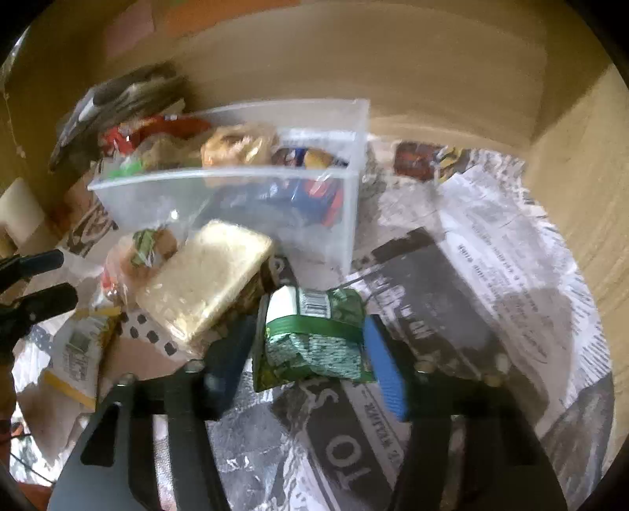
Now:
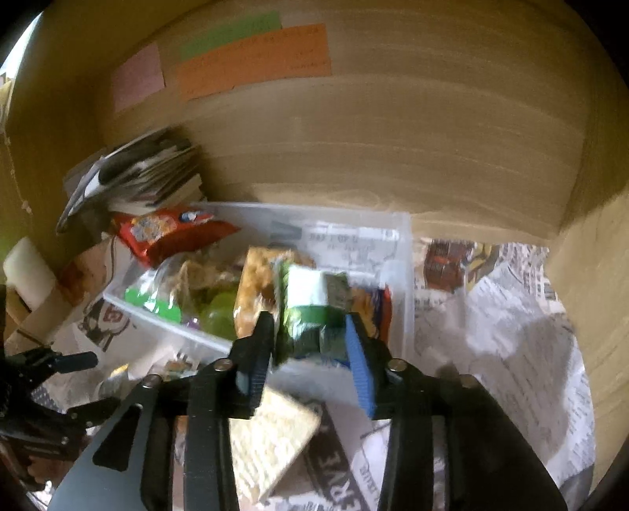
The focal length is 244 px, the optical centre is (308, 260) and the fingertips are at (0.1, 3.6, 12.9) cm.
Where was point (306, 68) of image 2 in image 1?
[278, 1]
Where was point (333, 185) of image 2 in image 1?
[304, 94]
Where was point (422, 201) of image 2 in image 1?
[388, 105]
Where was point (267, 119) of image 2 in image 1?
[245, 45]
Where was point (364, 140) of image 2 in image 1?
[331, 54]
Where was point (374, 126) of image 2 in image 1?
[339, 42]
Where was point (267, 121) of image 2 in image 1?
[244, 46]
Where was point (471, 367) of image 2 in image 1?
[447, 236]
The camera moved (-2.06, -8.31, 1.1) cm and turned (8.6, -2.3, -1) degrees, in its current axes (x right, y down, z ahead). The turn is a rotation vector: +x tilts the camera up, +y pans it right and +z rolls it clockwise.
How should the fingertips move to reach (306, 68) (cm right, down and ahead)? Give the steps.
Same point in image 1: (278, 1)
Lens distortion: too large to triangulate
Estimated depth ≈ 19.4 cm
Right of the camera ≈ -0.2 cm
Down from the camera ≈ -19.8 cm
Offset = (right, down, depth) − fingertips = (-0.2, -19.8, 19.4) − (0.1, 3.6, 12.9) = (-0.3, -23.4, 6.5) cm
Between the fingers? no
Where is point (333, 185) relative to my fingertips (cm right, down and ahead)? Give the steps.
Same point in image 1: (304, 94)
Lens distortion: too large to triangulate
Estimated depth ≈ 28.2 cm
Right of the camera ≈ 3.1 cm
Down from the camera ≈ -9.0 cm
Offset = (right, down, depth) − fingertips = (3.1, -9.0, 28.2) − (0.1, 3.6, 12.9) = (3.0, -12.6, 15.3) cm
Between the fingers? no
